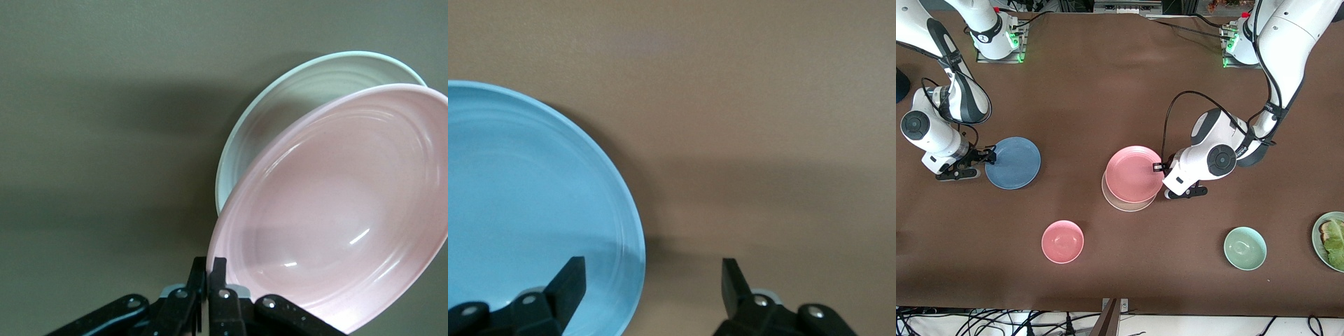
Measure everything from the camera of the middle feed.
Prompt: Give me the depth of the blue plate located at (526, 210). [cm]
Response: 18.0 cm.

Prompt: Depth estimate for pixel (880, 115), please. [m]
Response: 0.170 m.

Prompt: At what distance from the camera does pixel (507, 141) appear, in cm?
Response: 17.0 cm.

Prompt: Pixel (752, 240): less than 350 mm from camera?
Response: Yes.

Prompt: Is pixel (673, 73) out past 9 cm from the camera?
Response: Yes.

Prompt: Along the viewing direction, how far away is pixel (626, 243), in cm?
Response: 17.7 cm.

